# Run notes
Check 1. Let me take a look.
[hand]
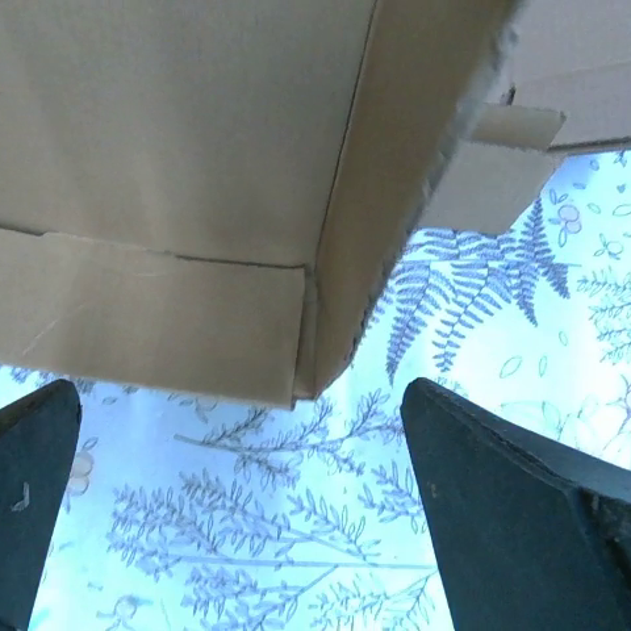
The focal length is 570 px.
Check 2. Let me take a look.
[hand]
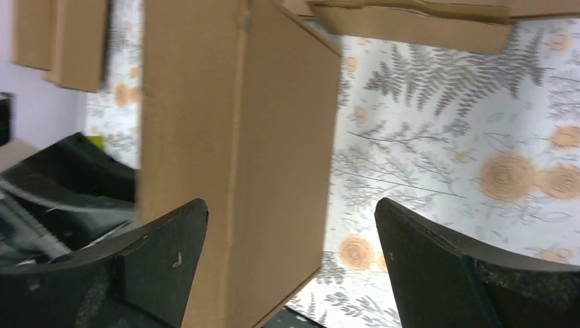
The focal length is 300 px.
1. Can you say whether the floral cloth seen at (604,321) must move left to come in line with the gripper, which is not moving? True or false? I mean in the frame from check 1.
true
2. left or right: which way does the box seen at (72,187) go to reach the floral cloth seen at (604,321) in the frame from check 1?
right
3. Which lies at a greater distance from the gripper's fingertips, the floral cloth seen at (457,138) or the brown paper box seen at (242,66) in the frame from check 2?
the floral cloth
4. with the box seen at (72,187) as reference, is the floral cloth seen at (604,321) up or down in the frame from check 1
down
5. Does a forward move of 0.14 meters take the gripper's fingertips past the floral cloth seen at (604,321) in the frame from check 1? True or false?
true
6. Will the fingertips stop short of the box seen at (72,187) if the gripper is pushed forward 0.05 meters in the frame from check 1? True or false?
true
